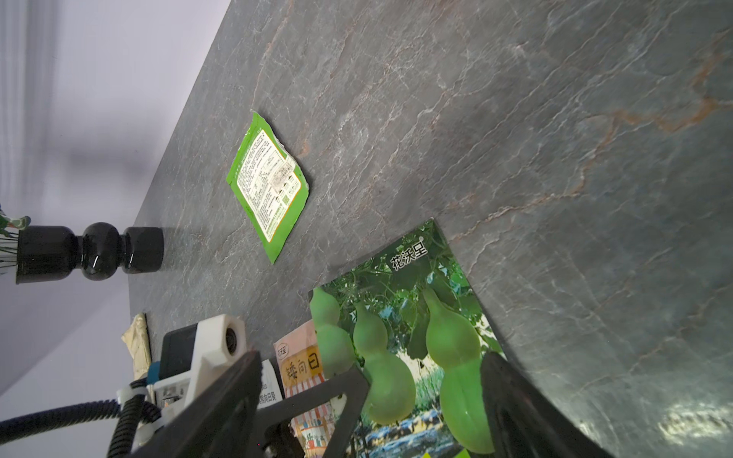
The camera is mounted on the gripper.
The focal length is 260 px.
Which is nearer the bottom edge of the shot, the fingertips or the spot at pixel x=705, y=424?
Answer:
the spot at pixel x=705, y=424
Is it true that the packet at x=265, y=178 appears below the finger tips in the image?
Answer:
no
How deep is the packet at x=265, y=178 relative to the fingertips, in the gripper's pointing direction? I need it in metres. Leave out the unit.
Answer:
0.217
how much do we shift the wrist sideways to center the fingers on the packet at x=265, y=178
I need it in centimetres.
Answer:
11.8 to the left
